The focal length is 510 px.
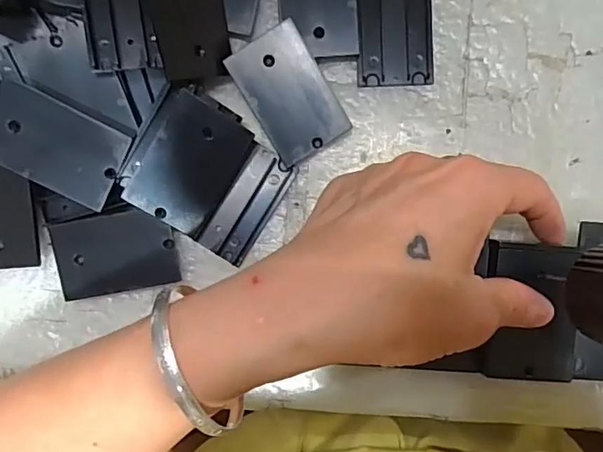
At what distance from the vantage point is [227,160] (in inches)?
9.43

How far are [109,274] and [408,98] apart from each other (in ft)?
0.54

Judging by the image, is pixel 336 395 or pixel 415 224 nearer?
pixel 415 224

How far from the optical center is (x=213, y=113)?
23.4cm

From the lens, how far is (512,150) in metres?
0.24

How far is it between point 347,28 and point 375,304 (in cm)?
14.5

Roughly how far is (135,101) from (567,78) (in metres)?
0.20

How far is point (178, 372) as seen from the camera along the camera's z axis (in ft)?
0.53

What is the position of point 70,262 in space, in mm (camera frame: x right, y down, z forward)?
(-106, 18, 243)

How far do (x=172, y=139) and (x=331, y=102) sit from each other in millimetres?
73

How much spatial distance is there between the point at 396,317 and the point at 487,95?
0.463 ft

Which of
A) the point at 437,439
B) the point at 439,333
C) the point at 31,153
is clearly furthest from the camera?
the point at 437,439

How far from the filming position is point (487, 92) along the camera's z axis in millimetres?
247

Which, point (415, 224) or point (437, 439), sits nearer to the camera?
point (415, 224)

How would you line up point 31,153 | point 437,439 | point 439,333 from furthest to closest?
point 437,439, point 31,153, point 439,333

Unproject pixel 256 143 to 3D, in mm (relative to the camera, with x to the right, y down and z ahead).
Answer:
(-20, -38, 246)

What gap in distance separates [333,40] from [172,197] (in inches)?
4.10

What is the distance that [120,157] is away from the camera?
0.23 metres

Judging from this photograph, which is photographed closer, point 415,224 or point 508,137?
point 415,224

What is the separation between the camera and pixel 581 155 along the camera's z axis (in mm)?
242

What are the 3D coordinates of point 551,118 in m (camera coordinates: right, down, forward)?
(0.121, -0.051, 0.244)

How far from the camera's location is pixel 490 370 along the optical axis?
215 millimetres

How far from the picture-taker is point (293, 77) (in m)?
0.24
